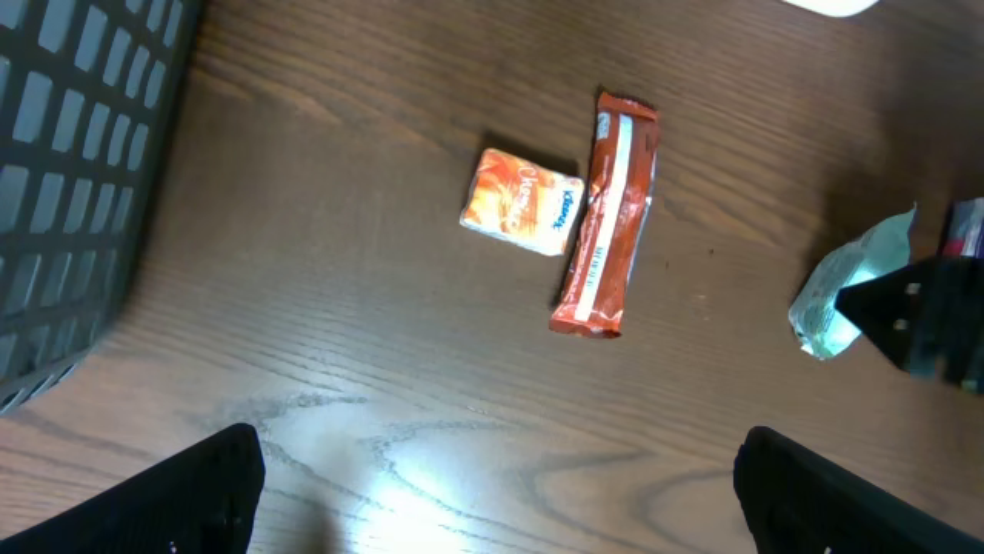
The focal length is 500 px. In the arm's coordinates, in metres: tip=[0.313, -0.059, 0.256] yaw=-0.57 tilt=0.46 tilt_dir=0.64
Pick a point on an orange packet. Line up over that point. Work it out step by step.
Orange packet: pixel (589, 310)
Spot straight below the gripper: (430, 314)
Offset right in the image ≈ 0.108 m
Offset up in the image ≈ 0.005 m
Image right, in the arm's axes = (cos(yaw), sin(yaw)) = (cos(-0.57), sin(-0.57)) = (0.842, -0.540)
Image up, in the arm's axes = (-sin(yaw), cos(yaw)) = (0.540, 0.842)
Move = offset right × image right + offset up × image up = 0.108 × (0.842, -0.540) + 0.005 × (0.540, 0.842) = (0.094, -0.054) m
Target = tip + move = (0.313, -0.059) + (0.094, -0.054) = (0.407, -0.113) m
Distance to move = √(0.094² + (-0.054)²) = 0.108 m
Lined up already (within 0.02 m)? 0.108 ≥ 0.02, so no
